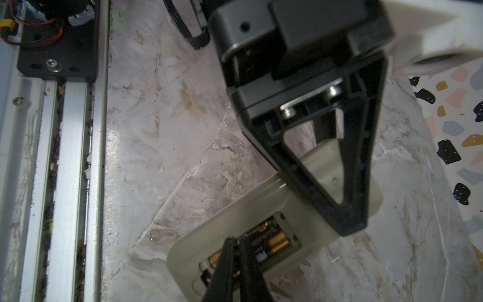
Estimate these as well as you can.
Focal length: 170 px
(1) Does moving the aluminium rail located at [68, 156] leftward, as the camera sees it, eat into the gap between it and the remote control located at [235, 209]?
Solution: No
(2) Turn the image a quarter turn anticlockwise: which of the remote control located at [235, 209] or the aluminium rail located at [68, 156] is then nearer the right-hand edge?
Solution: The remote control
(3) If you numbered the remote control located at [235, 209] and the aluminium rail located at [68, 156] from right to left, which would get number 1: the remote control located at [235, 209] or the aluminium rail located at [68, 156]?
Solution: The remote control
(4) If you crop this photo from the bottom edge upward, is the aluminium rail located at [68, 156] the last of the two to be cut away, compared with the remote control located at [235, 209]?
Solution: Yes
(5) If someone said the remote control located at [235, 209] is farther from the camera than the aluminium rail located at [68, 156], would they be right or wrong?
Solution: Wrong
